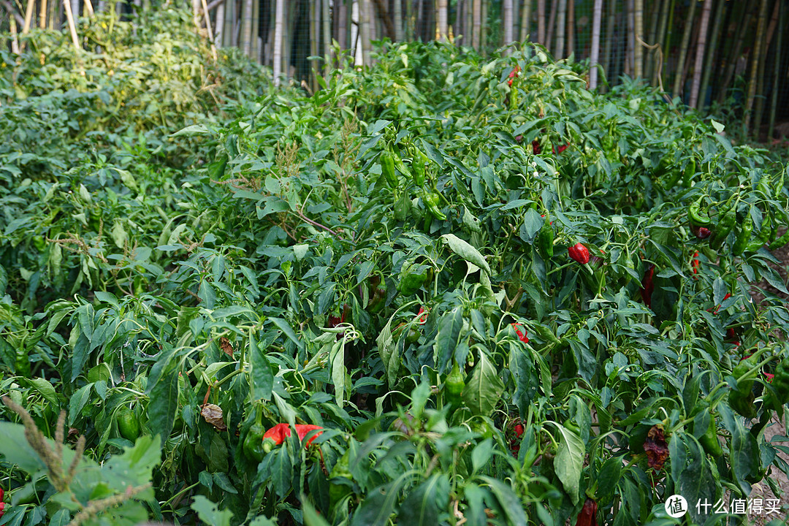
**Question:** Estimate the distance from the camera to the green chili pepper at 255,439.
**Answer:** 1.30 m

**Question:** Where along the depth axis is the red chili pepper at 286,432, counting from the camera?
**Answer:** 1.30 m

**Question:** In this picture, how far from the camera is the spot at 656,435?
**Answer:** 1.41 m

